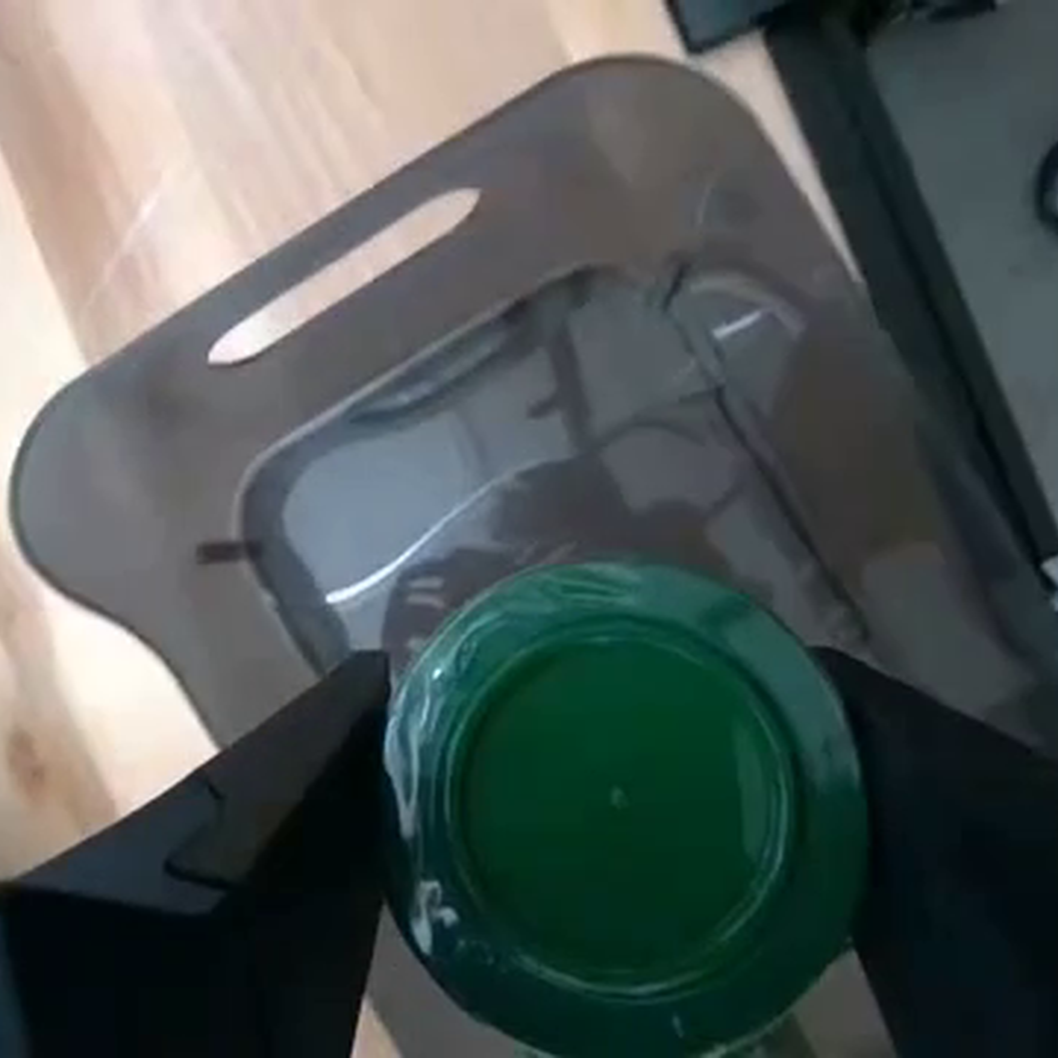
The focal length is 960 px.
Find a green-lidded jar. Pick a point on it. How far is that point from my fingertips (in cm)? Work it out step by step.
Where the fingertips would meet: at (587, 706), depth ≈ 11.0 cm
Green-lidded jar: at (624, 871), depth ≈ 8.1 cm
Ahead = object depth - fingertip depth = 8.1 - 11.0 = -2.9 cm
Right of the fingertips ≈ 0.1 cm
Down from the fingertips ≈ 0.9 cm
Distance = √(ahead² + right² + down²) = √((-2.9)² + 0.1² + 0.9²) = 3.0 cm
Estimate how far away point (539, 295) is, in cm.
23.1
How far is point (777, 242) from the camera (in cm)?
22.4
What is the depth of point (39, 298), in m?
0.239
